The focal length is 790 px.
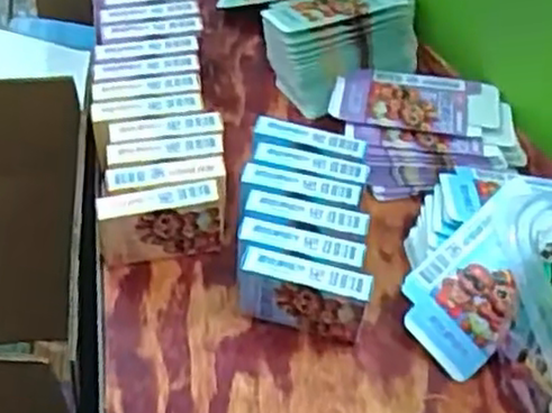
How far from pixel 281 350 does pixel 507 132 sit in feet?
0.951

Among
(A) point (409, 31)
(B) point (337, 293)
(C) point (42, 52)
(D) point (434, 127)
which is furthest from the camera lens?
(C) point (42, 52)

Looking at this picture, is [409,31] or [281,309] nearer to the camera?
[281,309]

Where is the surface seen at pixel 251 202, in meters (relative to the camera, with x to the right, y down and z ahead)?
(-0.019, -0.003, 0.606)

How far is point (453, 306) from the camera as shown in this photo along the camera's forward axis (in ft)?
1.978

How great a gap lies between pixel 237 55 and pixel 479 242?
0.347 meters

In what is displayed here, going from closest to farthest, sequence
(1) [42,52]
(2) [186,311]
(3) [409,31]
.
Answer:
(2) [186,311]
(3) [409,31]
(1) [42,52]

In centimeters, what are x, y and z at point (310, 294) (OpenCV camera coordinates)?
(2.5, 6.3, 56.5)

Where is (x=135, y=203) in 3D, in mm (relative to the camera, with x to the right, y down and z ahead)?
(-106, -2, 594)

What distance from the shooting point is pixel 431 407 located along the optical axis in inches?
22.67

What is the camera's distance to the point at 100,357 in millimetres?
602

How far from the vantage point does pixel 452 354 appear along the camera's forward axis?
23.43 inches

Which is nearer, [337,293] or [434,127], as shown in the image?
[337,293]

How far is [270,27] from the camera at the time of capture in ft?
2.481

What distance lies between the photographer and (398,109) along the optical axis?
2.357ft

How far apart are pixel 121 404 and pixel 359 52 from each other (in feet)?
1.309

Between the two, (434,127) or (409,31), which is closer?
(434,127)

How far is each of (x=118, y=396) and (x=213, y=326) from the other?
0.292 ft

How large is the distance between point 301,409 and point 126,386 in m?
0.129

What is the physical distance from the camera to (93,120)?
65.5cm

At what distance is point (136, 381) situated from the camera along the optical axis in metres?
0.579

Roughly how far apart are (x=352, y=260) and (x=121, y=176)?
0.629 feet

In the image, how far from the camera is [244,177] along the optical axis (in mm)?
621
